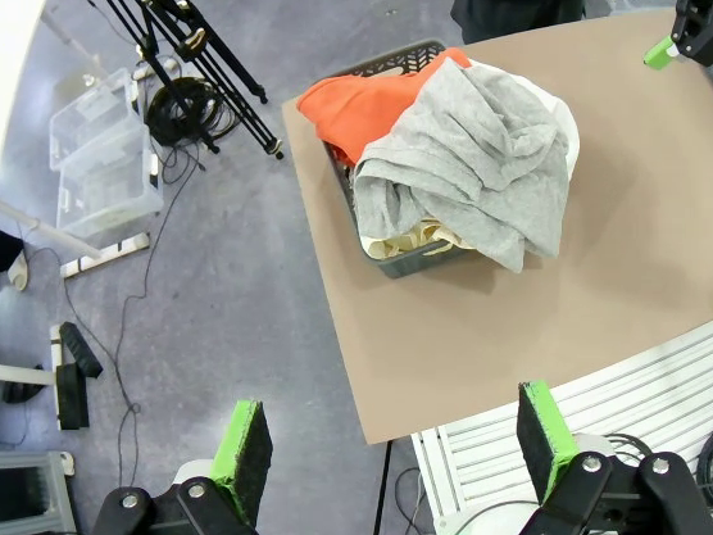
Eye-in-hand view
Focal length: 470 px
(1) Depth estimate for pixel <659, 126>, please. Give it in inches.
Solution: 26 in from the camera.
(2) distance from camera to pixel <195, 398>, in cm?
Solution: Approximately 161 cm.
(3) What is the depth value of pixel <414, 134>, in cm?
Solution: I'd say 49 cm.
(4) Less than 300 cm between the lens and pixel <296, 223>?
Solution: yes
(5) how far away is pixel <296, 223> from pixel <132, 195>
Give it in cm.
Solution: Approximately 73 cm.
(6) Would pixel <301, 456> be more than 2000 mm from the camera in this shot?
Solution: no
